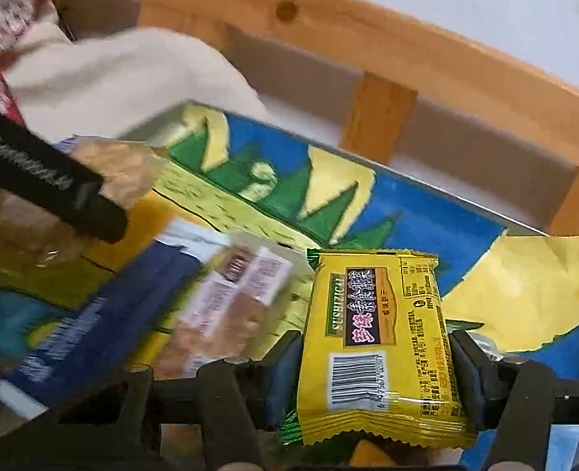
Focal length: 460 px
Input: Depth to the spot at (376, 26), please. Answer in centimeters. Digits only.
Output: 32.8
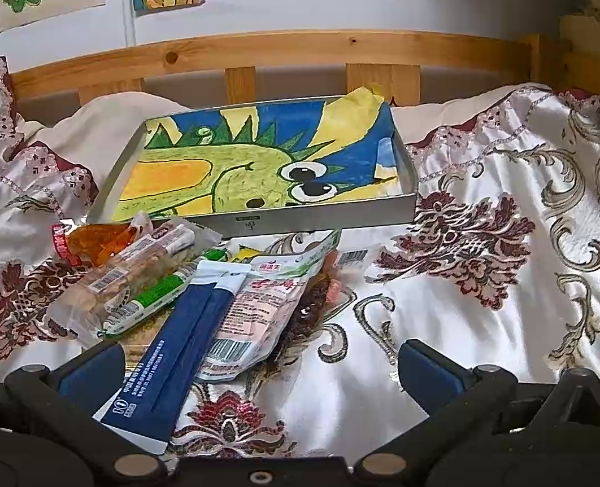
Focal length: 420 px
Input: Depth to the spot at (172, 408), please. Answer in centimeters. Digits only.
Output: 21.9
